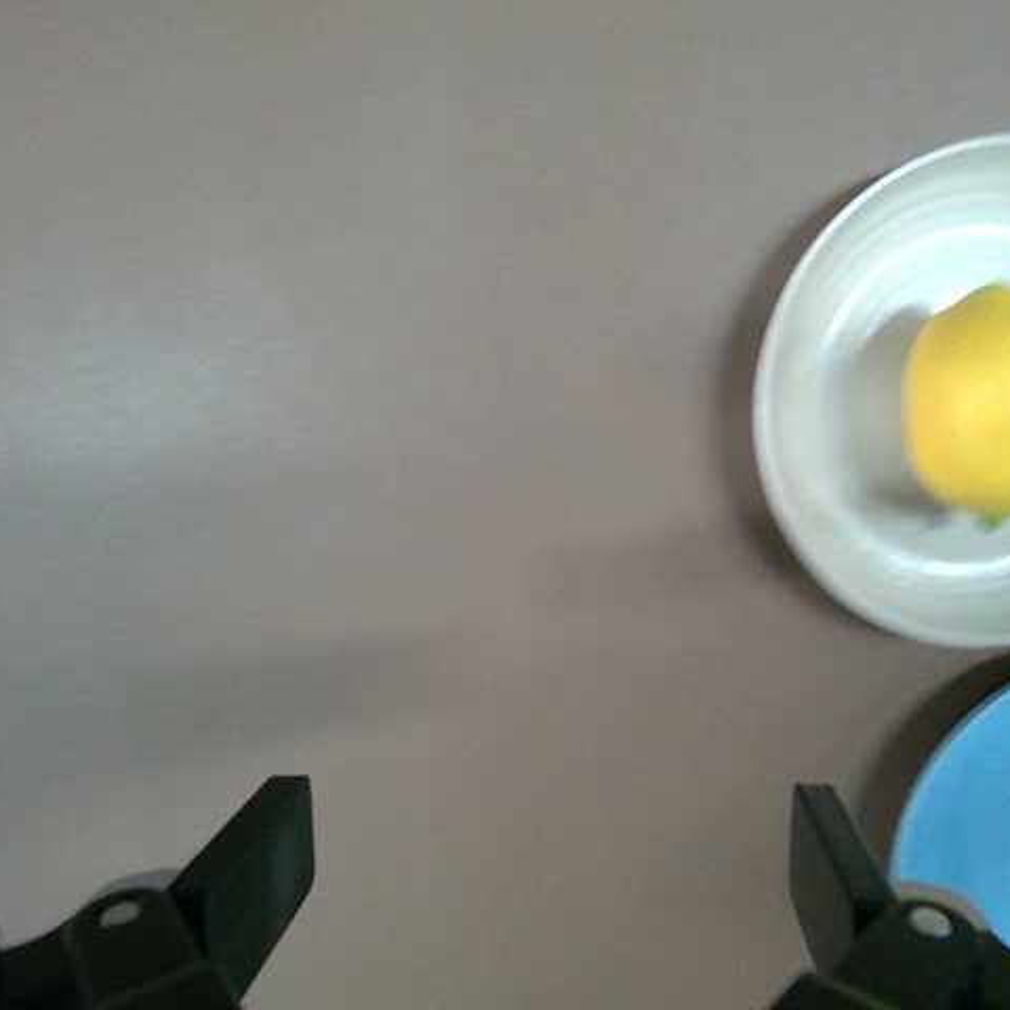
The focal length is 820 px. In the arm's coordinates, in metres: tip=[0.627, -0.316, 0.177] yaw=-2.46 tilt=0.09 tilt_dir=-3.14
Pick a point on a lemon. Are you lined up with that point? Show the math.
Lemon: pixel (998, 400)
Where the gripper would land: (548, 600)
Error right in the picture: about 0.157 m
Error up in the picture: about 0.080 m
Picture right, in the arm's axes = (cos(yaw), sin(yaw)) = (cos(-2.46), sin(-2.46)) = (-0.777, -0.630)
Picture up, in the arm's axes = (-sin(yaw), cos(yaw)) = (0.630, -0.777)
Move = error right * picture right + error up * picture up = 0.157 * (-0.777, -0.630) + 0.080 * (0.630, -0.777) = (-0.072, -0.161) m
Target = tip + move = (0.627, -0.316) + (-0.072, -0.161) = (0.555, -0.477) m
Length of the move = sqrt((-0.072)^2 + (-0.161)^2) = 0.176 m
Lined up (within 0.02 m)? 0.176 >= 0.02, so no
